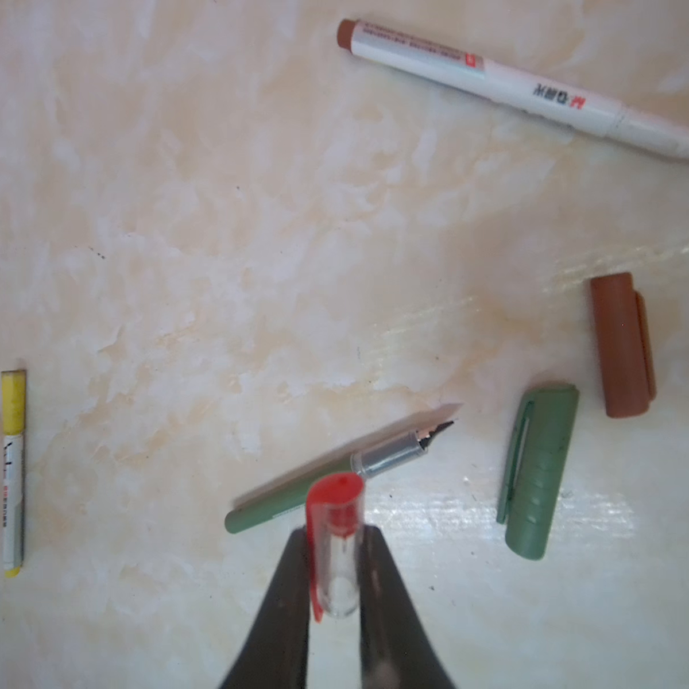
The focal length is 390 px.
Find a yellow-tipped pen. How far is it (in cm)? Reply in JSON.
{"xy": [14, 471], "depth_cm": 26.1}
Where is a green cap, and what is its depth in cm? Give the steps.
Pixel: (537, 471)
Opposite edges: (515, 552), (553, 382)
Apparent size = √((553 − 515)² + (552 − 382)²) = 174 px
Real size ≈ 5.9 cm
Distance = focal length × real size / apparent size = 390 × 5.9 / 174 = 13.2 cm
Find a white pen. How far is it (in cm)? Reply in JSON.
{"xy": [523, 82], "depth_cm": 12.3}
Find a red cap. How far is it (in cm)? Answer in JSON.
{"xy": [334, 537], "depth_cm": 8.7}
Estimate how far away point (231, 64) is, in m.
0.175
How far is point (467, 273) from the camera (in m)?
0.144
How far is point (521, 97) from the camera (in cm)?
12.5
